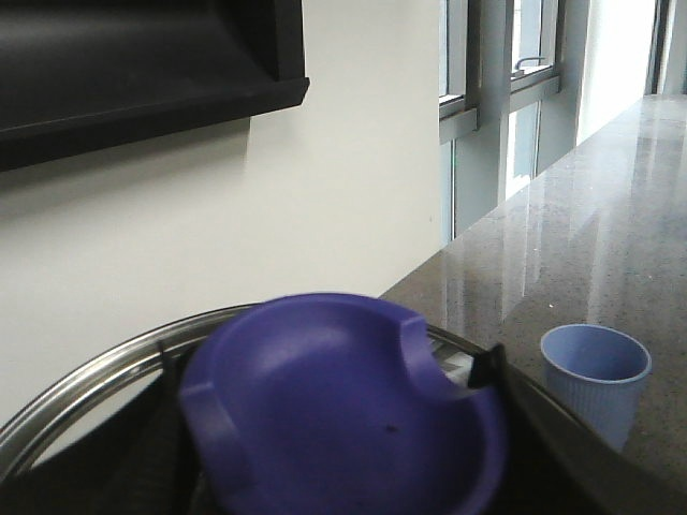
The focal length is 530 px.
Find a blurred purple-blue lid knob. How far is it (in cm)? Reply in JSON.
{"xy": [344, 412], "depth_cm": 9.6}
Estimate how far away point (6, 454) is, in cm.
15.1
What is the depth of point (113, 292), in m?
0.422
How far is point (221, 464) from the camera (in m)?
0.079
